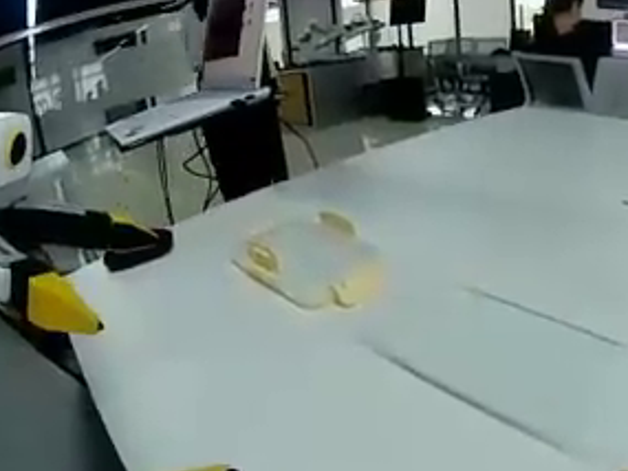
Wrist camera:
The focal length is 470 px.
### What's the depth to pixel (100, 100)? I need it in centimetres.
Depth: 497cm.

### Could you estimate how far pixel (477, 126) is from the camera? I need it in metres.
Maybe 0.97m.

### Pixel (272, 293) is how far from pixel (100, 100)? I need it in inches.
That's roughly 215in.

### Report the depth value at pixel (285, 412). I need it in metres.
Approximately 0.29m.

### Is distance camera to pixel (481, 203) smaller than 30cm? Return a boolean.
False

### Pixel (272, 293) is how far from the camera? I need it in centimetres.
The camera is 44cm from pixel (272, 293).

